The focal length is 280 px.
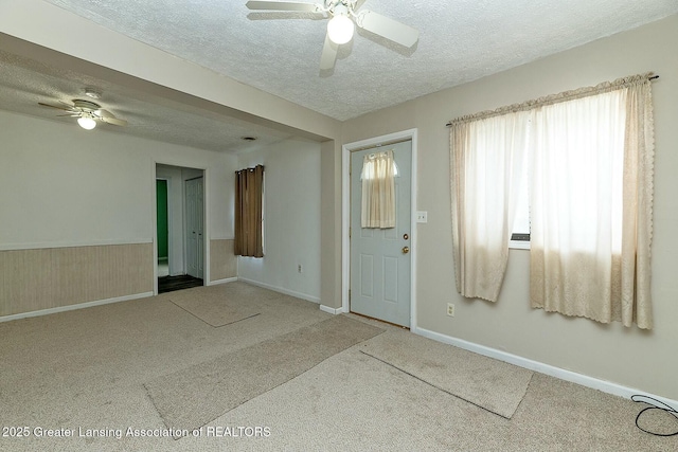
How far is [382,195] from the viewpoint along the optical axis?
132 inches

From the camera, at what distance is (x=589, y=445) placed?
1560 mm

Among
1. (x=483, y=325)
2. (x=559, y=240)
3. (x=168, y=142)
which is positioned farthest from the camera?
(x=168, y=142)

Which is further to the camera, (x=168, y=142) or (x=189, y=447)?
(x=168, y=142)

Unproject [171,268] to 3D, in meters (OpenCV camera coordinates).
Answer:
(-3.81, 0.96, 6.43)

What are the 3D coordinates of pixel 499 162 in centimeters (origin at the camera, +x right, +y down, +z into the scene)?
(138, -55, 244)

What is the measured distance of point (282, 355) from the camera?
2578mm

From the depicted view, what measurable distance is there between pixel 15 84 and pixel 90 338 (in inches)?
100

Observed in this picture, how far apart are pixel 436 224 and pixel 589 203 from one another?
1184mm

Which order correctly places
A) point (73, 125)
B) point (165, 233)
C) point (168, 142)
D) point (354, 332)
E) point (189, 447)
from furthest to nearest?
1. point (165, 233)
2. point (168, 142)
3. point (73, 125)
4. point (354, 332)
5. point (189, 447)

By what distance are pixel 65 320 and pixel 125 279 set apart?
970 millimetres

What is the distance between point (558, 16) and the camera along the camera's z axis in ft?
5.84

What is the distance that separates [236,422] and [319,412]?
1.66ft

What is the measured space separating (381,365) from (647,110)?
2593mm

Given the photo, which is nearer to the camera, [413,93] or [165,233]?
[413,93]

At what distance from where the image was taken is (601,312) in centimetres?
201

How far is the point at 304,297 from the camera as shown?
442 centimetres

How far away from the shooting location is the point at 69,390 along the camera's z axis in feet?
6.63

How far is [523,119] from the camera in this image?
233 centimetres

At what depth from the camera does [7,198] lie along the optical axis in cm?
343

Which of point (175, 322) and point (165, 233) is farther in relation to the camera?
point (165, 233)

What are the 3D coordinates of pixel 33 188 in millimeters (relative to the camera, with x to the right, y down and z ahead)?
(-3873, -470, 3590)

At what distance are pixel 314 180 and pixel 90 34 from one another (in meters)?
2.74
